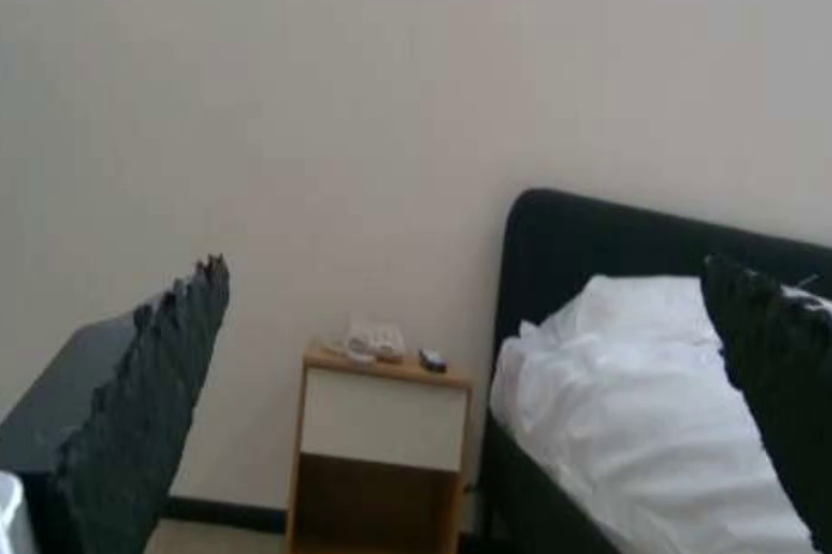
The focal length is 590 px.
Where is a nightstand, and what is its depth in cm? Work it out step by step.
Pixel: (382, 427)
Endpoints: (292, 475), (462, 491)
Size in the image = √((462 - 292)² + (491 - 475)²) = 171 px
Physical size ≈ 40.5 cm
Depth = focal length × physical size / size in the image = 590 × 40.5 / 171 = 139.7 cm
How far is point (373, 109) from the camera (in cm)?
167.7
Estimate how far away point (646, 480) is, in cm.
81.1
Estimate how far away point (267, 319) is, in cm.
166.5
